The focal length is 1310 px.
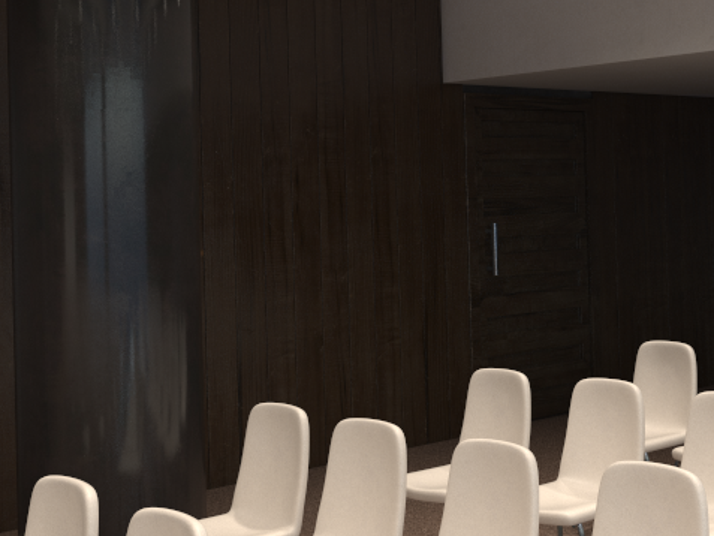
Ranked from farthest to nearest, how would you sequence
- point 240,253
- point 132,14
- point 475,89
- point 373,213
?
point 475,89, point 373,213, point 240,253, point 132,14

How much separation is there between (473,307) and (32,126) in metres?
4.33

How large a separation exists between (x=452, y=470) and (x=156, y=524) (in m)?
1.15

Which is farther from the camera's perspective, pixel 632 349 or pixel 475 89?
pixel 632 349

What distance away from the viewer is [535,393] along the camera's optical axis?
9719 millimetres

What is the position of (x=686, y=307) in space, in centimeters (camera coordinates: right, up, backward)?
(274, -34, -1079)

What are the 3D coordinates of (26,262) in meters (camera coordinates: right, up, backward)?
(-1.37, 0.03, -5.66)

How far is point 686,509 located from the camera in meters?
3.62

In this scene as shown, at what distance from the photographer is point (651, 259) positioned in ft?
34.4

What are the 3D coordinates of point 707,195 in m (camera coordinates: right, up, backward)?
(2.99, 0.61, -10.96)

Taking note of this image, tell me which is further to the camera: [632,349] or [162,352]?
[632,349]

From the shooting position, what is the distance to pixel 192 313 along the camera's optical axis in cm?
583

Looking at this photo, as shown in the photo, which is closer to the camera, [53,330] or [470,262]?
[53,330]

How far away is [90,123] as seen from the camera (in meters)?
5.51

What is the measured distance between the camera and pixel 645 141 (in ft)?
34.2

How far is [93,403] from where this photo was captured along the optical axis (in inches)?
219

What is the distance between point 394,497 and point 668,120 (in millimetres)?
6849

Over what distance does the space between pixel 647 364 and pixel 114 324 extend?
2768 millimetres

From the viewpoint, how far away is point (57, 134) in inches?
218

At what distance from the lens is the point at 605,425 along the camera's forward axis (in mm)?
5430

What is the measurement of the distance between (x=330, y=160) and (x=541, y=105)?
203 cm

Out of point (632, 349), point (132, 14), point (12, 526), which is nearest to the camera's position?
point (132, 14)

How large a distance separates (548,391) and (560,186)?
5.05 ft
